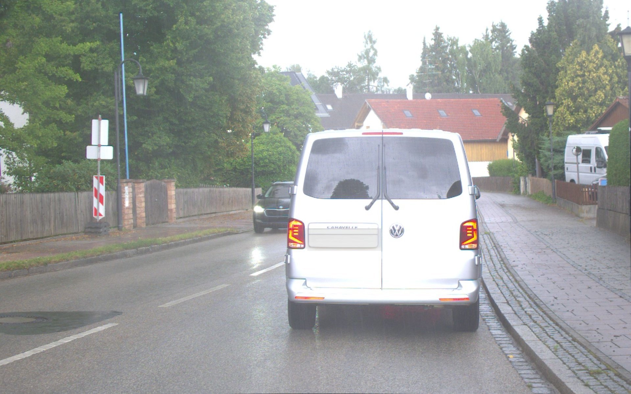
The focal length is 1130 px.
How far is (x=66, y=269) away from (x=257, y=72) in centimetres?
2438

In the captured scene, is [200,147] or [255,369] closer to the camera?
[255,369]

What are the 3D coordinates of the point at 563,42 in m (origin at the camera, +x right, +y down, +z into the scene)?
(11.51, -6.90, 51.90)

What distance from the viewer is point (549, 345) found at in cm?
960

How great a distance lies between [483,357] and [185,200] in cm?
2866

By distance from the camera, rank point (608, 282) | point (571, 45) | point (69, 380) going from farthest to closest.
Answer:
1. point (571, 45)
2. point (608, 282)
3. point (69, 380)

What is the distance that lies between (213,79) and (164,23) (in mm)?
3303

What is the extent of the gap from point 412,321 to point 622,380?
2594 mm

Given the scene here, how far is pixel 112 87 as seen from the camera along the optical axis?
36.3 m

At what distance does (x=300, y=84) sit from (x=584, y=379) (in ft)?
223

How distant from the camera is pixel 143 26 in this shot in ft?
120

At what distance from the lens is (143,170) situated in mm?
36653

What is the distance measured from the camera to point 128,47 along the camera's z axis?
3590 cm

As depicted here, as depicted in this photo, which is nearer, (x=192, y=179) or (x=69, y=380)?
(x=69, y=380)

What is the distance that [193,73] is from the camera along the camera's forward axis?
37.0 metres

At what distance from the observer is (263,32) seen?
43.8 meters

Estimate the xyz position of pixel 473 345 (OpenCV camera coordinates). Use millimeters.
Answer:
(1439, 1360, 10114)

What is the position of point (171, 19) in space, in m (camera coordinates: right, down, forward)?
(-4.73, -5.72, 37.42)

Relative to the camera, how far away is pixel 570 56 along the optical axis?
52.5m

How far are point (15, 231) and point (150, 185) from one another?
34.9 ft

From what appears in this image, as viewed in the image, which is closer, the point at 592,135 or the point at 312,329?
the point at 312,329

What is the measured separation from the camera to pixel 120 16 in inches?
1404

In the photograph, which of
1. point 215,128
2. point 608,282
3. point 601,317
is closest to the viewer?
point 601,317
